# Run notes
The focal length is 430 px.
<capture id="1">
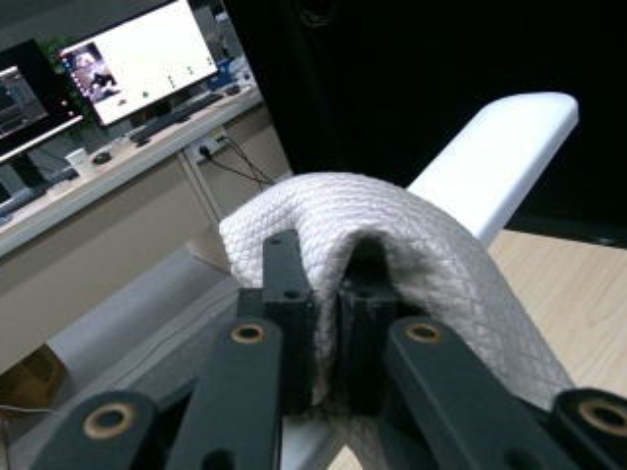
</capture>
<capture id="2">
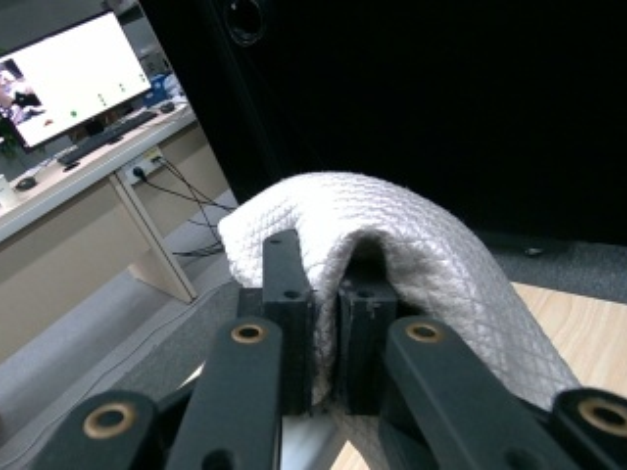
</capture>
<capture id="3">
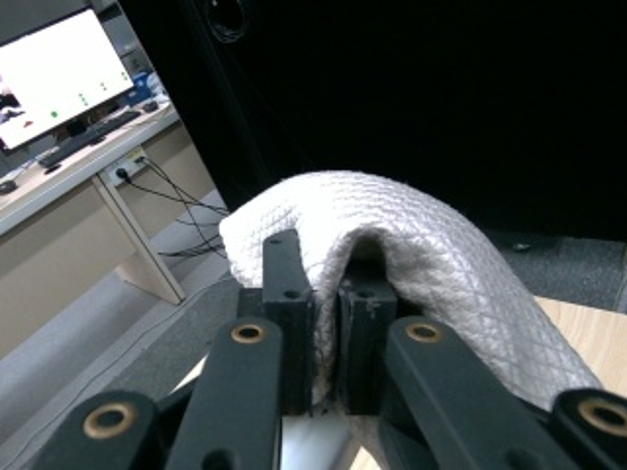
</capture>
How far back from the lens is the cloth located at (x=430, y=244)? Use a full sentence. The distance between the lens and the cloth located at (x=430, y=244) is 0.1 m.
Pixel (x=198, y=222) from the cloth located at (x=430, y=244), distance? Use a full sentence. The distance separating pixel (x=198, y=222) and the cloth located at (x=430, y=244) is roughly 2.3 m.
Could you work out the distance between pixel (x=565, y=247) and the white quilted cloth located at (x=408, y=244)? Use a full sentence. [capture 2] Going straight from pixel (x=565, y=247) to the white quilted cloth located at (x=408, y=244) covers 1.6 m.
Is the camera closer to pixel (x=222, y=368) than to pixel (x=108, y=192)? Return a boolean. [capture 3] True
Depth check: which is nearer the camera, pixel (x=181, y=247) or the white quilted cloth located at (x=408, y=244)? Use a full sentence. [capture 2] Between pixel (x=181, y=247) and the white quilted cloth located at (x=408, y=244), the one that comes first in depth is the white quilted cloth located at (x=408, y=244).
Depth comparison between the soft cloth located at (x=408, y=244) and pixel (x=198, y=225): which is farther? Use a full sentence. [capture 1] Between the soft cloth located at (x=408, y=244) and pixel (x=198, y=225), the one lying at greater depth is pixel (x=198, y=225).
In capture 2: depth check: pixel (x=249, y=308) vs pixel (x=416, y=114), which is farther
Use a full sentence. When pixel (x=249, y=308) and pixel (x=416, y=114) are compared by camera distance, the farther is pixel (x=416, y=114).
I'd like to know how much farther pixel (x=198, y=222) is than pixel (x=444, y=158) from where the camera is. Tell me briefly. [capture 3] The range offset of pixel (x=198, y=222) beyond pixel (x=444, y=158) is 1.0 m.
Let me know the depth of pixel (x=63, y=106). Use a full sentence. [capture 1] The estimated depth of pixel (x=63, y=106) from the camera is 1.7 m.
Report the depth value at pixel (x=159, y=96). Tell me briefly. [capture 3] The camera is separated from pixel (x=159, y=96) by 1.9 m.
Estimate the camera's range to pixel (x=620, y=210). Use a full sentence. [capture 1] The estimated depth of pixel (x=620, y=210) from the camera is 1.2 m.
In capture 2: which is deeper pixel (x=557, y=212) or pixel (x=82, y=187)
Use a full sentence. Of the two, pixel (x=557, y=212) and pixel (x=82, y=187), the farther is pixel (x=82, y=187).
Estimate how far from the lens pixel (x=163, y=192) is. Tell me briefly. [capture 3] Measured from the camera, pixel (x=163, y=192) is 1.7 m away.
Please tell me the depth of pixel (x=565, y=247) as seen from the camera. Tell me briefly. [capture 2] From the lens, pixel (x=565, y=247) is about 1.4 m away.
